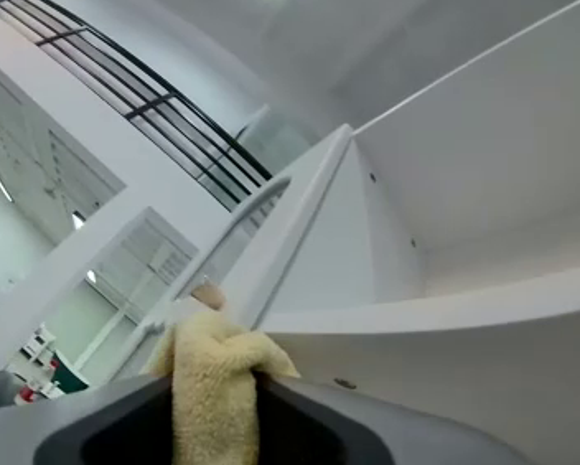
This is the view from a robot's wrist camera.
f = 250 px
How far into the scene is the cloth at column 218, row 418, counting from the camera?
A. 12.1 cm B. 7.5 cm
B. 7.5 cm
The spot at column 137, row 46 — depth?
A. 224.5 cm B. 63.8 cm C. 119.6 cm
A. 224.5 cm
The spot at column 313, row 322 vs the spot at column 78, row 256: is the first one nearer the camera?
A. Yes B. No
A. Yes
